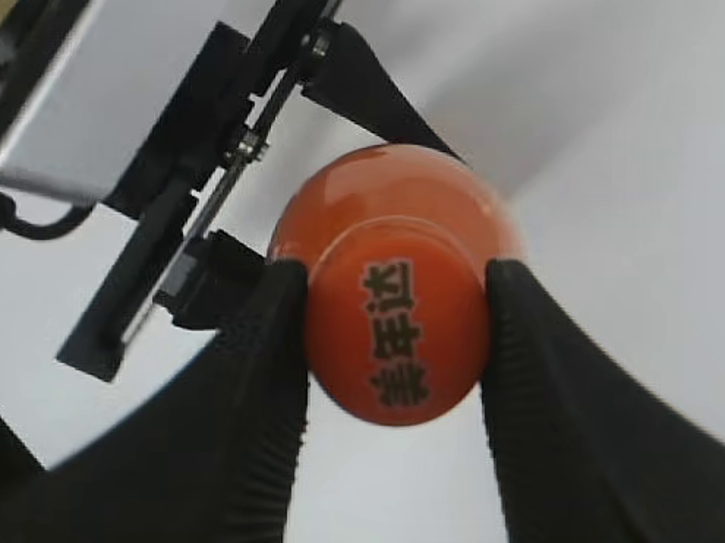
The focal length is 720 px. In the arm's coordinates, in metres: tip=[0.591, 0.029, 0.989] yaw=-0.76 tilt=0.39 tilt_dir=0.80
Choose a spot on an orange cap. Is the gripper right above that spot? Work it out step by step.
Orange cap: pixel (399, 343)
Where the gripper would land: (399, 318)
Offset right in the image ~ -0.001 m
Offset up in the image ~ 0.001 m
Image right, in the arm's axes = (cos(yaw), sin(yaw)) = (cos(-0.76), sin(-0.76)) = (0.725, -0.689)
Image up, in the arm's axes = (-sin(yaw), cos(yaw)) = (0.689, 0.725)
Move = offset right * image right + offset up * image up = -0.001 * (0.725, -0.689) + 0.001 * (0.689, 0.725) = (0.000, 0.001) m
Target = tip + move = (0.591, 0.029) + (0.000, 0.001) = (0.591, 0.030) m
Length of the move = sqrt(0.000**2 + 0.001**2) = 0.001 m
Lined up (within 0.02 m)? 0.001 < 0.02, so yes
